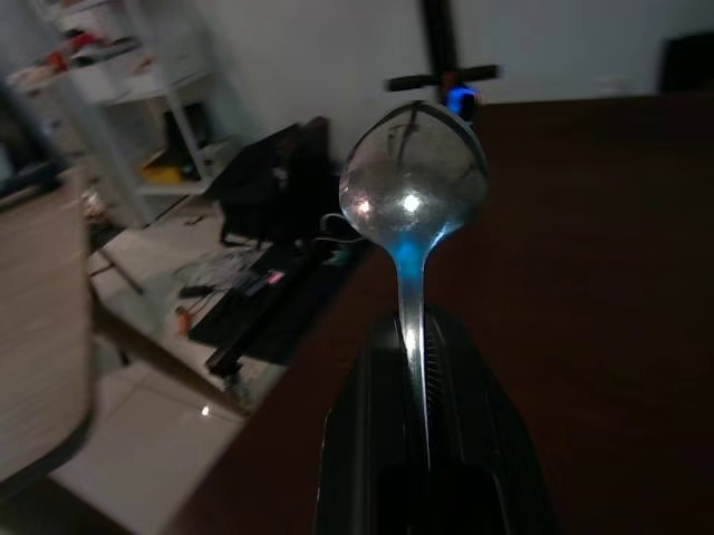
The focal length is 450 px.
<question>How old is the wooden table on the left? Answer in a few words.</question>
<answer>Can't tell from the photo.</answer>
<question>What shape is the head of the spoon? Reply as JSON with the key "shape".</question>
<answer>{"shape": "rounded"}</answer>
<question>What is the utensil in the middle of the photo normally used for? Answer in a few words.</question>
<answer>Eating, stirring or serving food.</answer>
<question>Measure how far the spoon at (415,196) and point (282,375) are from each other. [m] Return JSON.</question>
<answer>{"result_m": 0.184}</answer>
